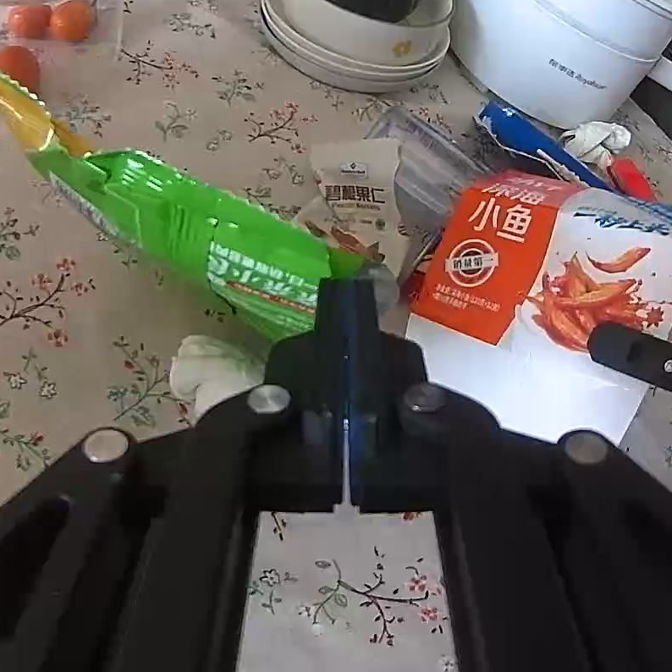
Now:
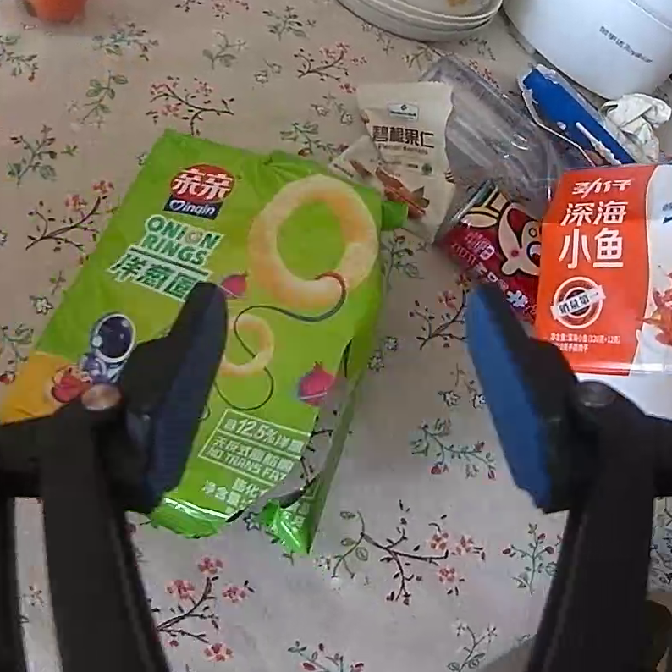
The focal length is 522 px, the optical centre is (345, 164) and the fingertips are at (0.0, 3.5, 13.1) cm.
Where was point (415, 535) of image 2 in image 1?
[393, 579]
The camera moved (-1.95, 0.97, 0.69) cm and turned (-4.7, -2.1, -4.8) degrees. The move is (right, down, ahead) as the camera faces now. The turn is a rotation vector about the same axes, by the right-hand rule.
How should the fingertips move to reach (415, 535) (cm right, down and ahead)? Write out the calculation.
In image 1: (393, 579)
Lens distortion: too large to triangulate
Depth by eye: about 20.5 cm
Right of the camera: about 3.5 cm
Down from the camera: about 18.0 cm
Offset = (right, down, depth) - fingertips = (3.5, 18.0, 20.5) - (0.0, 3.5, 13.1) = (3.5, 14.5, 7.4) cm
Is that point where the fingertips would close? no
